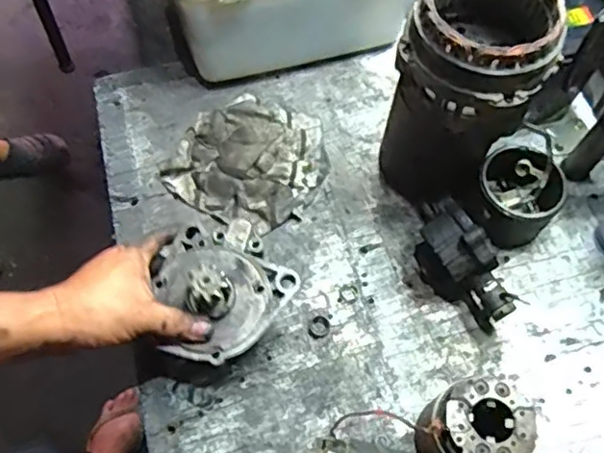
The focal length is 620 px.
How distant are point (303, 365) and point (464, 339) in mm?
165

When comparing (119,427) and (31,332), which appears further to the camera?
(119,427)

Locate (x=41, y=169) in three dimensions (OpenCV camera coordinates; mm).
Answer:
(-704, -154, 1669)

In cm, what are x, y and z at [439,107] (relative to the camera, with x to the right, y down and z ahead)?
(12.1, -10.5, 55.5)

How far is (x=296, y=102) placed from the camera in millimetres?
756

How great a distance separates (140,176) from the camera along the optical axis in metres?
0.698

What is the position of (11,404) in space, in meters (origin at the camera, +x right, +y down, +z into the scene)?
(-0.707, 0.433, 1.496)

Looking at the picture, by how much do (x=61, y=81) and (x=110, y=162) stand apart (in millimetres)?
1175

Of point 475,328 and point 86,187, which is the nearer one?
point 475,328

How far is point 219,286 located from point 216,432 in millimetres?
152

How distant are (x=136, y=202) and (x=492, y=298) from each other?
1.273 feet

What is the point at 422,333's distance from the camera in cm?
63.4

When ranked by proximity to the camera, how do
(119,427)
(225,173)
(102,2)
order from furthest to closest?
(102,2), (119,427), (225,173)

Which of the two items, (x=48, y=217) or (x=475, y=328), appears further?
(x=48, y=217)

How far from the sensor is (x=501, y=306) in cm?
59.3

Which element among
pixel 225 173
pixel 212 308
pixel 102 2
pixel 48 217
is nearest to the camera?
pixel 212 308

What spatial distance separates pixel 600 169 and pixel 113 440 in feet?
3.576

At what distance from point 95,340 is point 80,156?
1.321 metres

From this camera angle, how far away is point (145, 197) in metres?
0.690

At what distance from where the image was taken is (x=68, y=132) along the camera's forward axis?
173.7cm

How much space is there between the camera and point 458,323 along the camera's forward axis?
2.098 feet

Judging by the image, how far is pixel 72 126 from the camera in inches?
68.50

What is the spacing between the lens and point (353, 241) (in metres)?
0.675
